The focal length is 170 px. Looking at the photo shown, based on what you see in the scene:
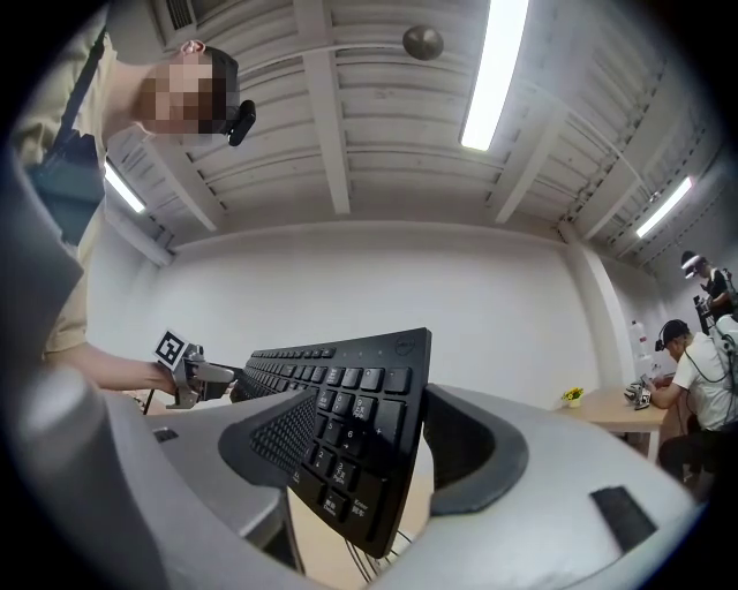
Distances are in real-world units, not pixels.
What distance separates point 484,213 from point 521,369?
164.9 centimetres

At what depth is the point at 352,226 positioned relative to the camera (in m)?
1.656

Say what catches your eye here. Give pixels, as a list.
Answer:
- keyboard [346, 425]

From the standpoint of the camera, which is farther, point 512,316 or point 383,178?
point 383,178

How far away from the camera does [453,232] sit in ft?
5.505

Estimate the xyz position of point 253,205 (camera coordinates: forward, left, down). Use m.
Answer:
(1.762, 1.439, -1.081)

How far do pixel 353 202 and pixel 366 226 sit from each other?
1.073ft

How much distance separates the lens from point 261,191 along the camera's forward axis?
1615mm

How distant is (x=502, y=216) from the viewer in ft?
5.035

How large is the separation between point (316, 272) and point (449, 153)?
1.668m

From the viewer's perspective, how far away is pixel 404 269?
4.904 feet

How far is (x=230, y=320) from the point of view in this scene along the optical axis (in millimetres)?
1294

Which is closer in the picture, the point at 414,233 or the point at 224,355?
the point at 224,355

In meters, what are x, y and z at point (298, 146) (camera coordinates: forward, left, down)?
(1.247, 0.665, -1.348)

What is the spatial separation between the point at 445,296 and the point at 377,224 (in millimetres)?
933

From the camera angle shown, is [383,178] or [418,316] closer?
[418,316]

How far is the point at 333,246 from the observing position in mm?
1591

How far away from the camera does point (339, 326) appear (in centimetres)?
128.8
